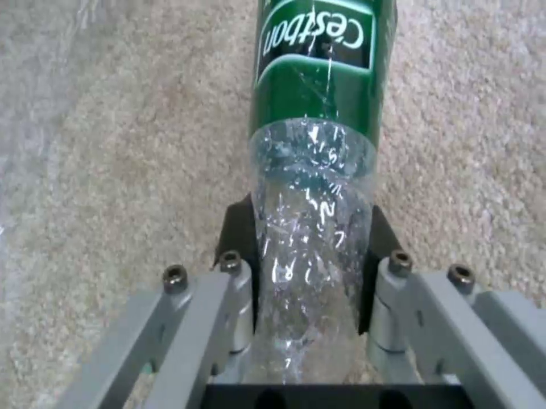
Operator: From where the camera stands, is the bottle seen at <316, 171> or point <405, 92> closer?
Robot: It's the bottle seen at <316, 171>.
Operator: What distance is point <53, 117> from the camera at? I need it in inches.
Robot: Roughly 6.8 in.
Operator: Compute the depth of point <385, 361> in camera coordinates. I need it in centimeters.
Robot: Estimated at 9.0 cm.
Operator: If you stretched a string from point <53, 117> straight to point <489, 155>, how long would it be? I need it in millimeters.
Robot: Roughly 261 mm in a straight line.
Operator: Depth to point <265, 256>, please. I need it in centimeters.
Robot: About 9.4 cm.
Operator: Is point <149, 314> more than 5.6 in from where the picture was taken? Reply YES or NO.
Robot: NO
